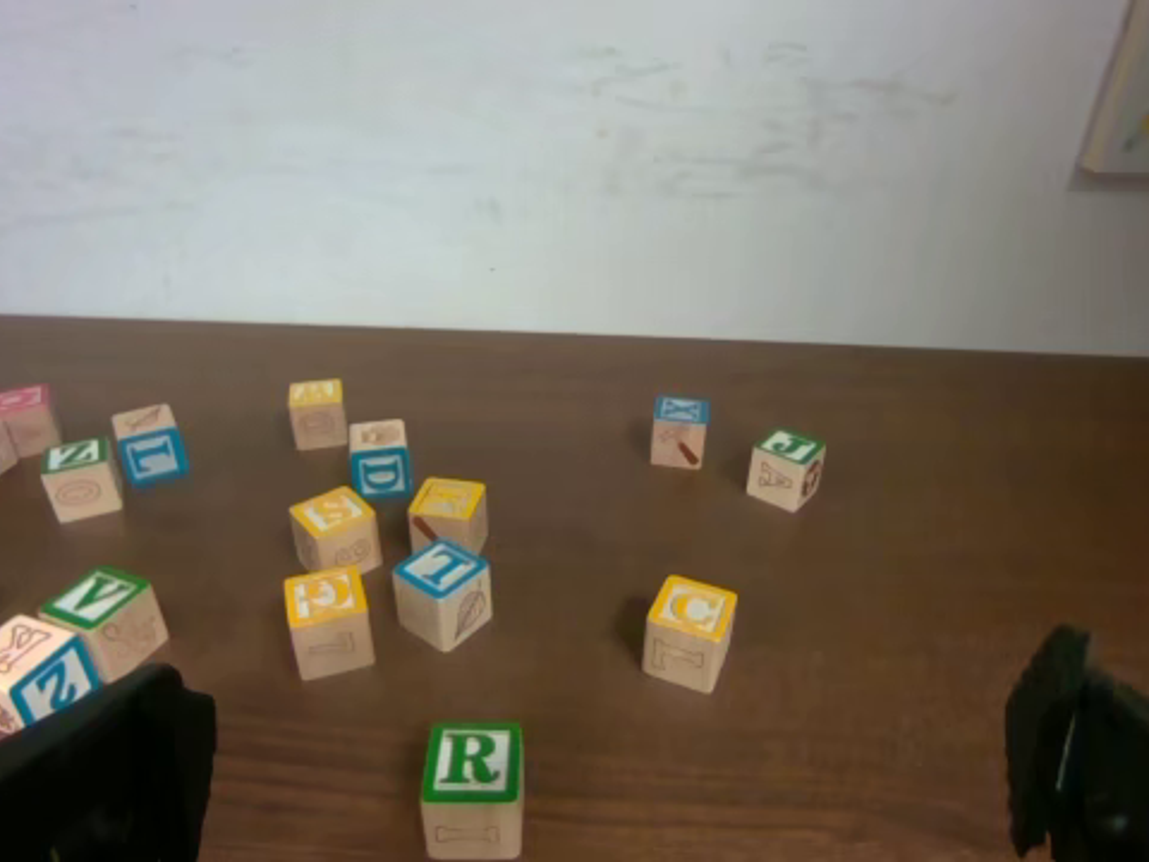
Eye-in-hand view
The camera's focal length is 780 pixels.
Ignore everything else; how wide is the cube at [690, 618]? 0.033 meters
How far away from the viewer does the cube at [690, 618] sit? 0.306 meters
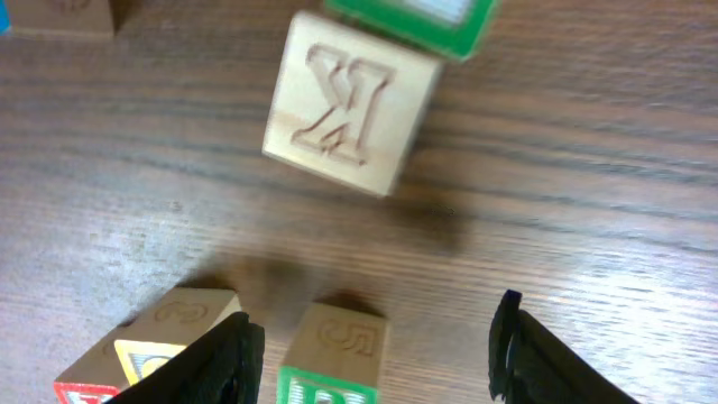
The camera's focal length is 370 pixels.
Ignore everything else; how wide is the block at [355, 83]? 0.031 meters
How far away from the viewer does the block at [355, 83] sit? 0.074 meters
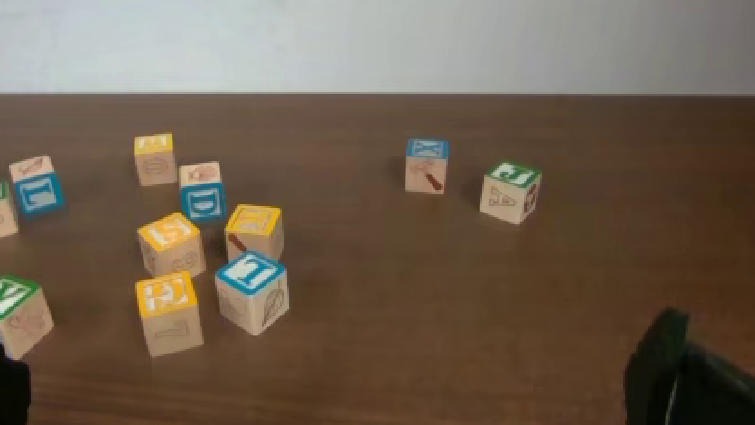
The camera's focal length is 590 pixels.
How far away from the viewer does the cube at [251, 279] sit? 0.326 meters
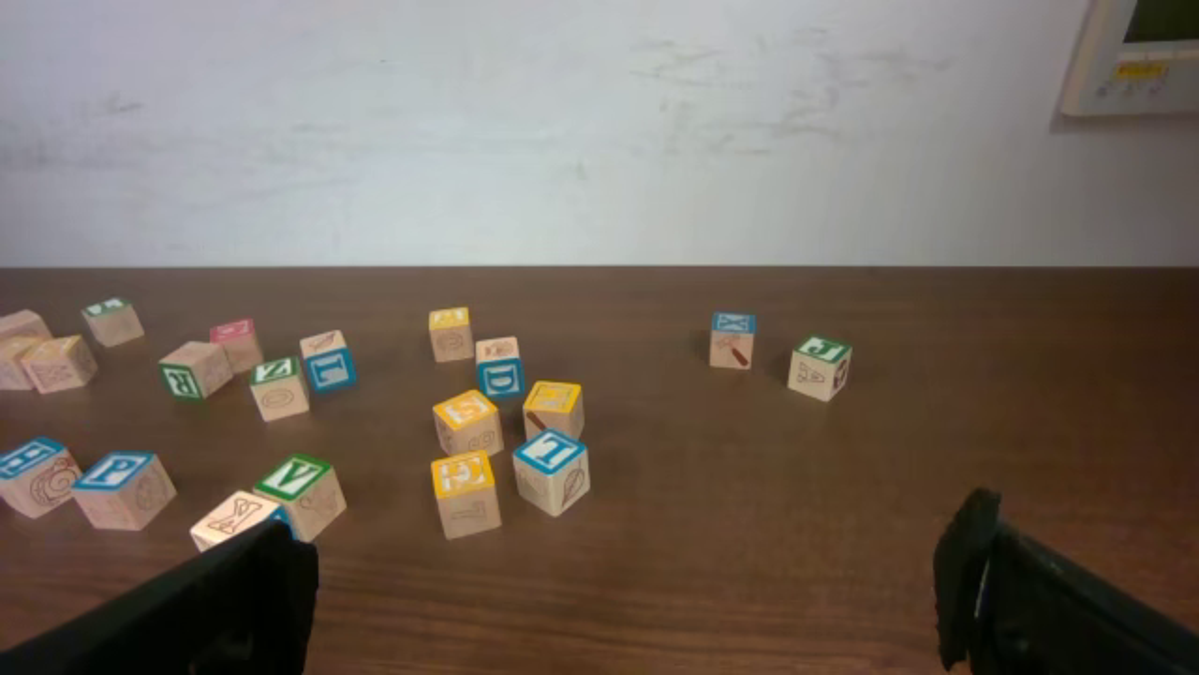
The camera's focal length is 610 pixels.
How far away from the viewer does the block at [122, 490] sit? 0.323 meters
